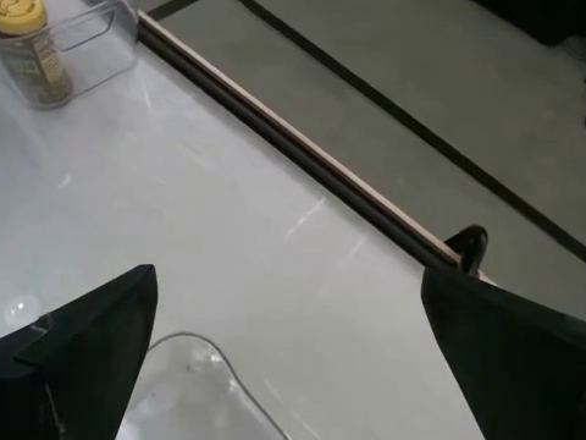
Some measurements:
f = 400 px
range to the olive-labelled jar @ (15,17) from gripper tips (centimeters): 39
